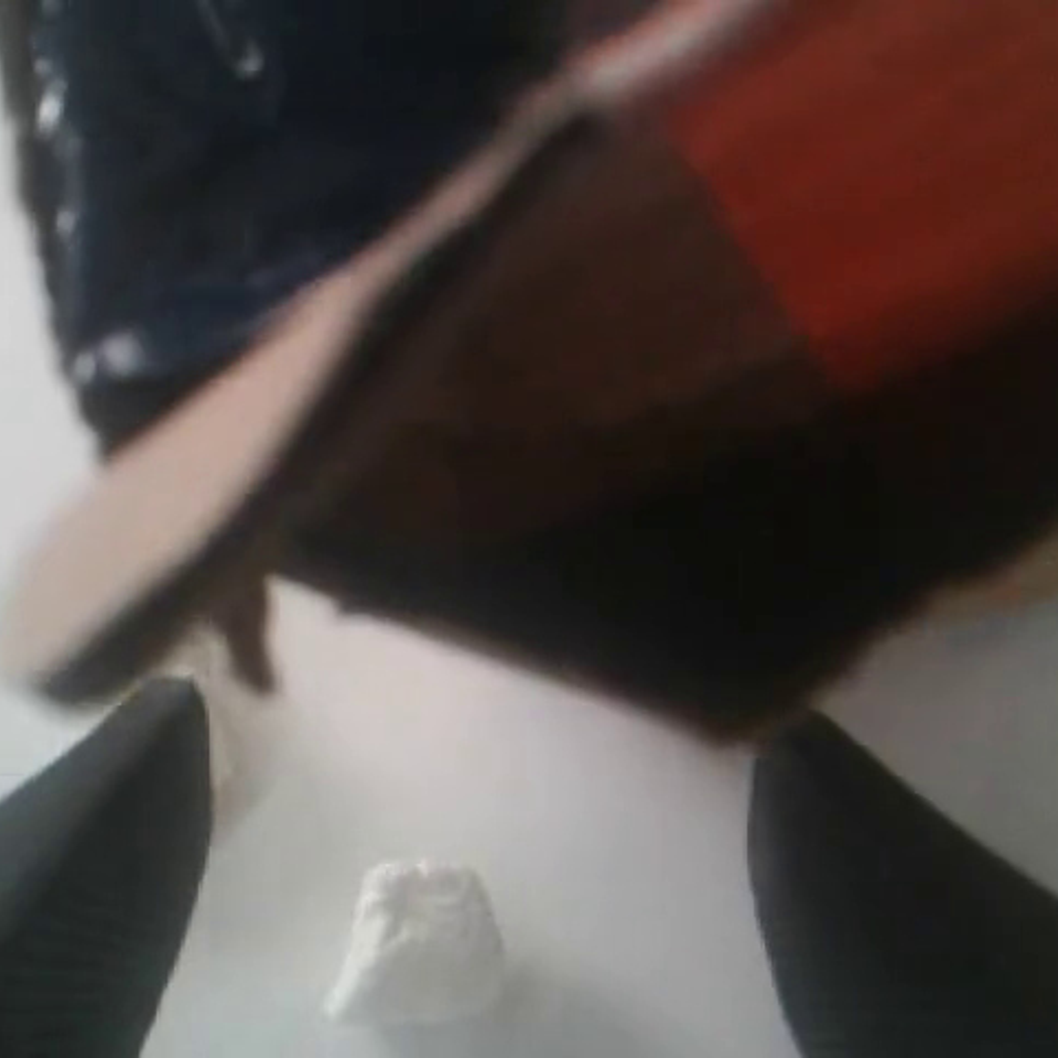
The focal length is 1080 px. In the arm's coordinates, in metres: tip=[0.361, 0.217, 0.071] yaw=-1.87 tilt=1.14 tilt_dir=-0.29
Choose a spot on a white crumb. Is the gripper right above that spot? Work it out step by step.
White crumb: pixel (415, 946)
Where the gripper would land: (479, 924)
Offset right in the picture ~ -0.008 m
Offset up in the picture ~ -0.004 m
Picture right, in the arm's axes = (cos(yaw), sin(yaw)) = (cos(-1.87), sin(-1.87)) = (-0.295, -0.956)
Picture up, in the arm's axes = (-sin(yaw), cos(yaw)) = (0.956, -0.295)
Move = offset right * picture right + offset up * picture up = -0.008 * (-0.295, -0.956) + (-0.004) * (0.956, -0.295) = (-0.001, 0.009) m
Target = tip + move = (0.361, 0.217) + (-0.001, 0.009) = (0.360, 0.226) m
Distance to move = sqrt((-0.001)**2 + 0.009**2) = 0.009 m
Lined up (within 0.02 m)? 0.009 < 0.02, so yes
